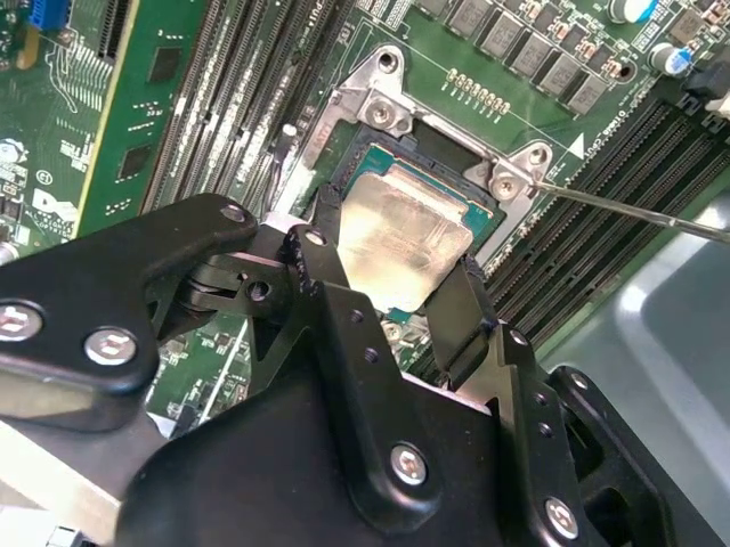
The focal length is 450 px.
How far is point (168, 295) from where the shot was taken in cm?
8.6

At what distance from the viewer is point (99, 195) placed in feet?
0.403

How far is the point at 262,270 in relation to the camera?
3.98 inches

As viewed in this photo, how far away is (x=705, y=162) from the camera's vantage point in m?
0.143

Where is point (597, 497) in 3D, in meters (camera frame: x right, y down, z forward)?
(0.048, 0.047, 0.092)

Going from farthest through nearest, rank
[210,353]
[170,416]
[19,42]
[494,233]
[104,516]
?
[170,416]
[210,353]
[494,233]
[19,42]
[104,516]

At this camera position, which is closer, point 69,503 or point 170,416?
point 69,503

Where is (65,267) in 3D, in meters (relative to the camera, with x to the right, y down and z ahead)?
(-0.045, -0.001, 0.068)

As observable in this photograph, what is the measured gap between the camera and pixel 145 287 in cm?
7.3

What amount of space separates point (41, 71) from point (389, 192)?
4.29 inches

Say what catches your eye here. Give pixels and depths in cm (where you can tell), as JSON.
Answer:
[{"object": "cpu", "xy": [402, 221], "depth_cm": 13.9}, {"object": "thin wire locking lever", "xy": [640, 212]}]

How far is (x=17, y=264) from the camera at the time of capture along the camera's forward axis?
6.4 centimetres

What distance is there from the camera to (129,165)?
0.127 metres

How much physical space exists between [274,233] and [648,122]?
0.378ft

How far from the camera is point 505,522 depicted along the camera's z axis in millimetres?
68

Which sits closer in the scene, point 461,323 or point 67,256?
point 67,256

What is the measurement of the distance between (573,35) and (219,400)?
19.7 centimetres

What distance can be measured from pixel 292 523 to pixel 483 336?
80 mm
